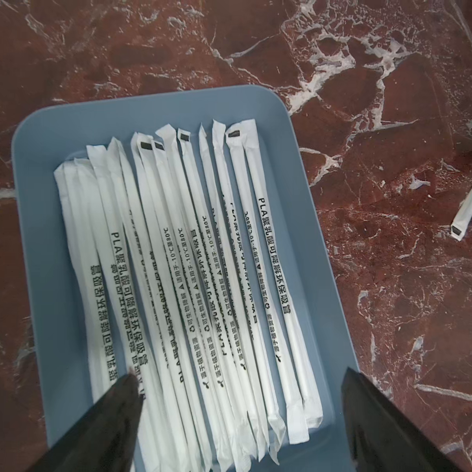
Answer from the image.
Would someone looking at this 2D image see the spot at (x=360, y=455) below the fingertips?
Yes
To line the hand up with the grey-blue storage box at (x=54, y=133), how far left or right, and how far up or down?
Left: 12.6 cm; up: 6.4 cm
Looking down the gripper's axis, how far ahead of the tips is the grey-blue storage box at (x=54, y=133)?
Approximately 12.7 cm
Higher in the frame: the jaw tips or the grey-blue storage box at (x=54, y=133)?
The grey-blue storage box at (x=54, y=133)
